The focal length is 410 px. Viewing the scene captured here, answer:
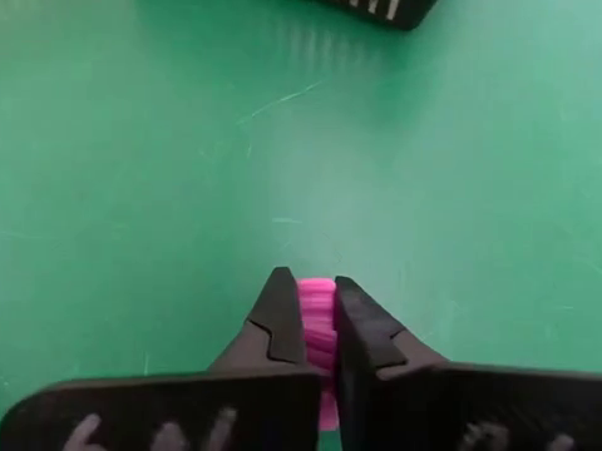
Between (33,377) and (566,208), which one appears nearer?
(33,377)

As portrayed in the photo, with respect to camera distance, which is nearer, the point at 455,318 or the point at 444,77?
the point at 455,318

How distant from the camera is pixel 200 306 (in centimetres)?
11.7

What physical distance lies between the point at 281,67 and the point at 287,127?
0.086ft

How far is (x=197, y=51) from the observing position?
0.151m

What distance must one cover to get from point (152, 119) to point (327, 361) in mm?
101

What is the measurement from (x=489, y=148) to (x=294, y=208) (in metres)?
0.073

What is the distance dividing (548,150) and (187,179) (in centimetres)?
12.6

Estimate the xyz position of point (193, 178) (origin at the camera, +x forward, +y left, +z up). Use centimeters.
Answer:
(13.2, 3.5, 1.5)

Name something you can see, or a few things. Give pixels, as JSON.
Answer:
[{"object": "pink trinket", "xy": [316, 301]}]

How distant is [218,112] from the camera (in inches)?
5.58

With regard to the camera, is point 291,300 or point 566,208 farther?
point 566,208

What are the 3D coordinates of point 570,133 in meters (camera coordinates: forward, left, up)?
(0.151, -0.096, 0.033)

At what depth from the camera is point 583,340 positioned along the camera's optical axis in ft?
0.408

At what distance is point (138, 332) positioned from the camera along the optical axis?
0.371 feet

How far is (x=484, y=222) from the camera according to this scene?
0.444 feet

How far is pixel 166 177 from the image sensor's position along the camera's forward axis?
13.1 cm

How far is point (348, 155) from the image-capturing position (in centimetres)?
14.0
